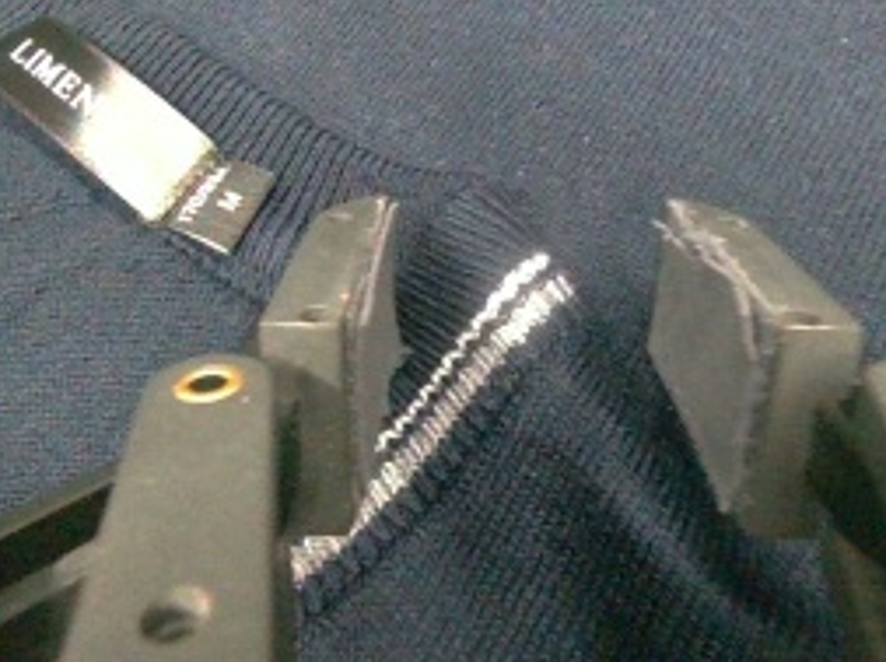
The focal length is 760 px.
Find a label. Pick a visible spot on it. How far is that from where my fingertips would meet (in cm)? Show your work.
Where the fingertips would meet: at (524, 285), depth ≈ 11.2 cm
Label: at (194, 194), depth ≈ 10.3 cm
Forward = object depth - fingertip depth = 10.3 - 11.2 = -0.9 cm
Right of the fingertips ≈ -4.5 cm
Down from the fingertips ≈ -1.3 cm
Straight-line distance = sqrt(forward^2 + right^2 + down^2) = sqrt((-0.9)^2 + (-4.5)^2 + (-1.3)^2) = 4.8 cm
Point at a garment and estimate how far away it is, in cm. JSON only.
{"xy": [845, 29], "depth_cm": 11.0}
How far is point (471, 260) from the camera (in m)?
0.095
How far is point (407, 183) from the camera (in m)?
0.104
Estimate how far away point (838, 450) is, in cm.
6.6
